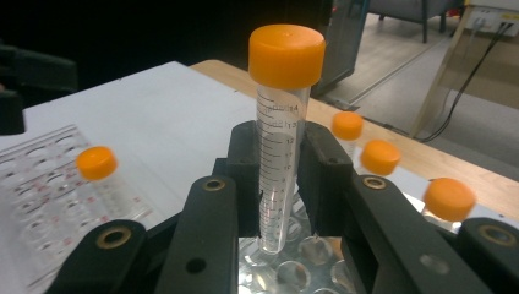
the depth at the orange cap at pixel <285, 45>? Seen from the camera, the orange cap at pixel <285, 45> lies at a depth of 0.065 meters.
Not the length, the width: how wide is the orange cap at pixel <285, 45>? To fit around the orange cap at pixel <285, 45>, the fingers should spread 0.020 meters.
